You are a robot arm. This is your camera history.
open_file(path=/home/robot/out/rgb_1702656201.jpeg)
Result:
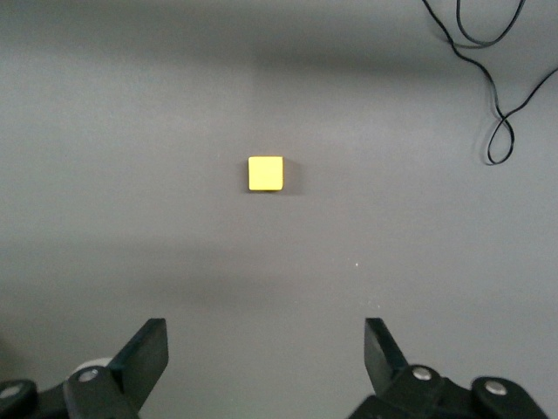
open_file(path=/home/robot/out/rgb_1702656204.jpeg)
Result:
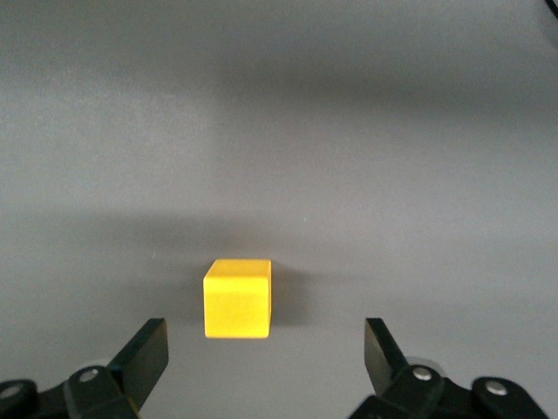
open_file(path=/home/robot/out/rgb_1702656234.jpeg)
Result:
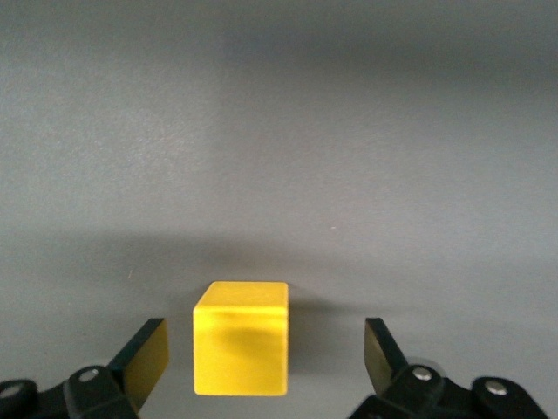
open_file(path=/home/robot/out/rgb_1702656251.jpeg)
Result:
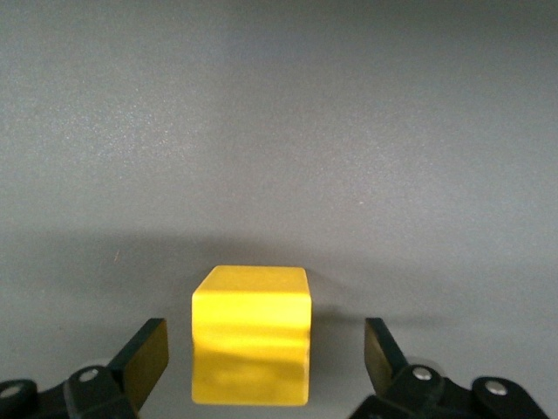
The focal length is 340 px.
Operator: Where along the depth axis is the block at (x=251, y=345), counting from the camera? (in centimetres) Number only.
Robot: 14
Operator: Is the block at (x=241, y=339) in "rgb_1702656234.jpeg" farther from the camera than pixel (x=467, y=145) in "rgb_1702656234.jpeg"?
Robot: No.
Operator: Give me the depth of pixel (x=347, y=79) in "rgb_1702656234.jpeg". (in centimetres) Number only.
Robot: 22
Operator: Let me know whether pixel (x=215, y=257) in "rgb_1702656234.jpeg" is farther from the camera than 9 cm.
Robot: Yes.
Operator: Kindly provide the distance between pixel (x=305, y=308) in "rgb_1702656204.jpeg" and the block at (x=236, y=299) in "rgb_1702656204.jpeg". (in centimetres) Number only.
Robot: 8
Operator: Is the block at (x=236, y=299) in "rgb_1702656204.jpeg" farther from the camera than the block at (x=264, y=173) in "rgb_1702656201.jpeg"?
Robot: No.
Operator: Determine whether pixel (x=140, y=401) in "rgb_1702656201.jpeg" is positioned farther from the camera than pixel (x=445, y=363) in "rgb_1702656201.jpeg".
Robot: No.
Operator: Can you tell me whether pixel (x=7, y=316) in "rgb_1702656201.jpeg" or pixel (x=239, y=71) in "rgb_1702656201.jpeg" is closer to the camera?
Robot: pixel (x=239, y=71) in "rgb_1702656201.jpeg"
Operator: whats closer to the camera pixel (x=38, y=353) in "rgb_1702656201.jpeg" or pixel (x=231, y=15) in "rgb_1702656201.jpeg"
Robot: pixel (x=231, y=15) in "rgb_1702656201.jpeg"
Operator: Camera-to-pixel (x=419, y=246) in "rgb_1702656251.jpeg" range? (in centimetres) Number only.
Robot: 19
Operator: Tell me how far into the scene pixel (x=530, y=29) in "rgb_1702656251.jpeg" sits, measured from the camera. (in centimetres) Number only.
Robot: 18
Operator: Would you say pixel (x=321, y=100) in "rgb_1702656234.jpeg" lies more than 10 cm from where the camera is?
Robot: Yes.
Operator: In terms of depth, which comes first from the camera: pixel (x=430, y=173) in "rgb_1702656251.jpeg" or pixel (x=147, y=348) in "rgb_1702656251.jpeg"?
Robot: pixel (x=147, y=348) in "rgb_1702656251.jpeg"
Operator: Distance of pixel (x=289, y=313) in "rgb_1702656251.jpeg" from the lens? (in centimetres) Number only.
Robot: 14
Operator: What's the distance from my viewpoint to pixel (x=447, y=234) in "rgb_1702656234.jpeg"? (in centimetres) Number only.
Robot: 22
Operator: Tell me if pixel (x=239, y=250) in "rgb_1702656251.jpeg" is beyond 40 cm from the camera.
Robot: No.
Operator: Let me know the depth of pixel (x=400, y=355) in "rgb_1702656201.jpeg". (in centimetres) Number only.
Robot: 12
